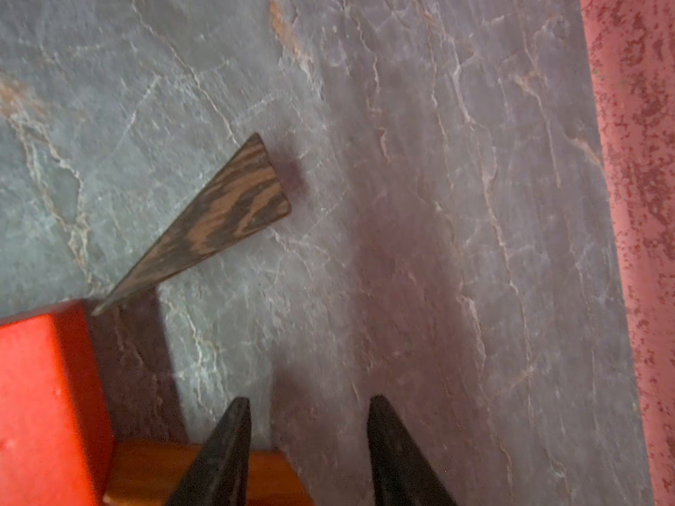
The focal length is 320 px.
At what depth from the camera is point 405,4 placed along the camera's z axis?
16.4 centimetres

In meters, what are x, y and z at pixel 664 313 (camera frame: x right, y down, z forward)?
(0.250, 0.043, 0.278)

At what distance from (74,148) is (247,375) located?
9.3 cm

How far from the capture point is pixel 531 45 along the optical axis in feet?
0.716

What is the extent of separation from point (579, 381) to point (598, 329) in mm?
40

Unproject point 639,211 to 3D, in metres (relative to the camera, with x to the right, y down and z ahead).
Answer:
(0.236, -0.032, 0.278)

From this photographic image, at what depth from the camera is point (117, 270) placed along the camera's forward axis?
98 millimetres

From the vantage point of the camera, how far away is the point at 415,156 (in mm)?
165

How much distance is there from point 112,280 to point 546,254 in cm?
23.9

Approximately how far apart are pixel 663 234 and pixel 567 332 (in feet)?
0.392

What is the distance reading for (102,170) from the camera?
0.096m

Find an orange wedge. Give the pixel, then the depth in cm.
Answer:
(149, 476), 8.8 cm

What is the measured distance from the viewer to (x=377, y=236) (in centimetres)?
15.2

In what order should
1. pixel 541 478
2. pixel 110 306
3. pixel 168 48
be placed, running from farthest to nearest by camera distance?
pixel 541 478, pixel 168 48, pixel 110 306

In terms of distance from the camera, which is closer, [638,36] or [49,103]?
[49,103]

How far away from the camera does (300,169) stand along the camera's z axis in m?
0.132

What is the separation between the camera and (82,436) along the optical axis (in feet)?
0.235
